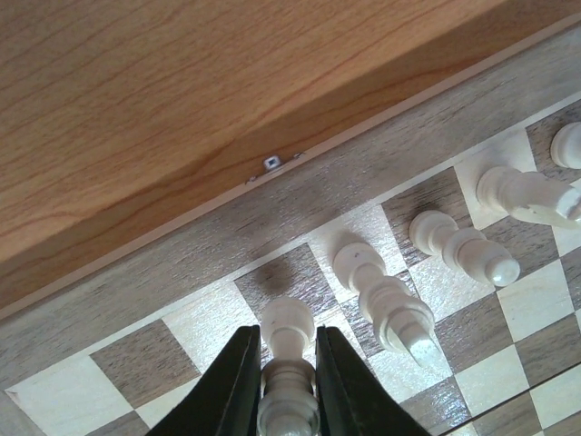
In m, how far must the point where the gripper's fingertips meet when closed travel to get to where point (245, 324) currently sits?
0.045

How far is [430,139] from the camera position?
0.127m

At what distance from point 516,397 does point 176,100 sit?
0.202 m

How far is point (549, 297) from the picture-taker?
6.04 inches

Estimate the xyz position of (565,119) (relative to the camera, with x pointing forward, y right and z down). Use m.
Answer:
(0.132, 0.105, -0.038)

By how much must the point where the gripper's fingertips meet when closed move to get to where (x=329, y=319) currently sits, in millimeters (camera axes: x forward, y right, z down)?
(46, 16, 5)

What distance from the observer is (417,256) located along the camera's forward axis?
0.139 metres

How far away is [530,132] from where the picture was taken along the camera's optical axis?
0.433 feet

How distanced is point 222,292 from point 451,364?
4.18 inches

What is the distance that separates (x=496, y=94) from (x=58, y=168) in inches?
6.51

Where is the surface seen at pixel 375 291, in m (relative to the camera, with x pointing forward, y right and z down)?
(0.104, 0.026, 0.021)

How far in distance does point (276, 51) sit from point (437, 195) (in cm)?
8.2

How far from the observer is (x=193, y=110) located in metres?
0.137

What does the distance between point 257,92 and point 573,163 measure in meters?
0.121

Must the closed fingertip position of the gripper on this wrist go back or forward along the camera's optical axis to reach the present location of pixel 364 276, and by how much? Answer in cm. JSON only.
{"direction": "forward", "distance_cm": 2.1}

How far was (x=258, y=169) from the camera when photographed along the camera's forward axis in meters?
0.146

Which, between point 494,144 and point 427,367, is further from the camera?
point 427,367

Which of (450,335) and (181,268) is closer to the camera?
(181,268)

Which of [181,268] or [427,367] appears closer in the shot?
[181,268]

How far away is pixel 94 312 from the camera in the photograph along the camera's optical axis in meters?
0.127

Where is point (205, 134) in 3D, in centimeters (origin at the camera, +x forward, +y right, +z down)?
(14.0, -3.2, -3.3)

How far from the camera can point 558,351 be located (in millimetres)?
162

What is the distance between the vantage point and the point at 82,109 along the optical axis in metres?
0.131

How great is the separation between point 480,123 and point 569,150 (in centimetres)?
3.4

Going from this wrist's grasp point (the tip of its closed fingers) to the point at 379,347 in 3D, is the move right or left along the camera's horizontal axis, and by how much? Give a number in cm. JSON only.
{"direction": "right", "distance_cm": 3.8}
